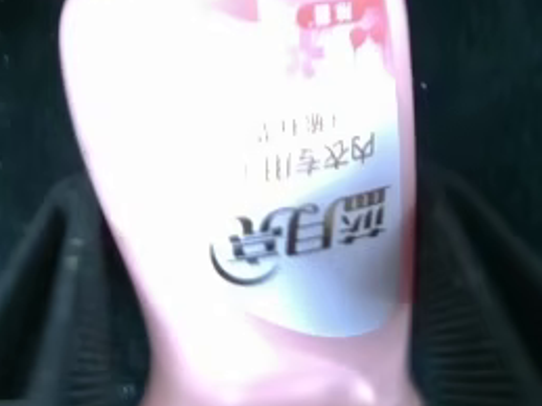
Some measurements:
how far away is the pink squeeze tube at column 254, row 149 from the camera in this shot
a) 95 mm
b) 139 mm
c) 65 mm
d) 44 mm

a

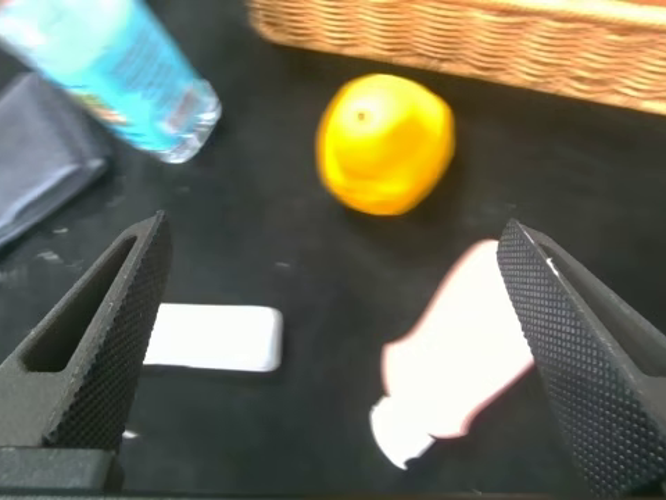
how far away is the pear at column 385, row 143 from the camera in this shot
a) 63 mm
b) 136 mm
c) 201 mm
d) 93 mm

c

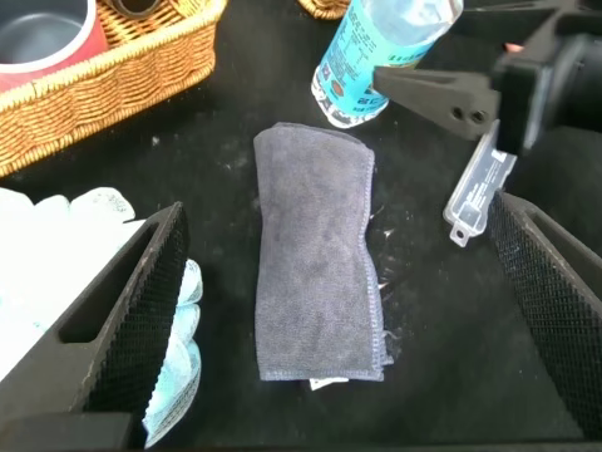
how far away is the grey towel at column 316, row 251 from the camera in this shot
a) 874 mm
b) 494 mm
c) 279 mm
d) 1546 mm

c

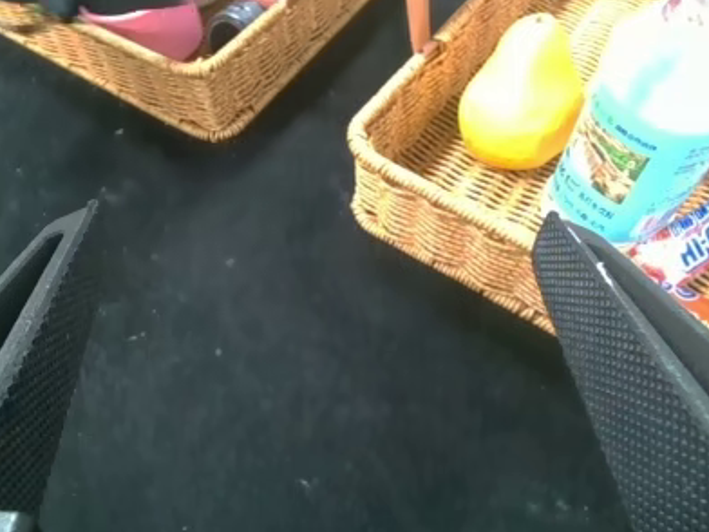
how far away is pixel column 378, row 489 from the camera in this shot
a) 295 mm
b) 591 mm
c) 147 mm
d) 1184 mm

a

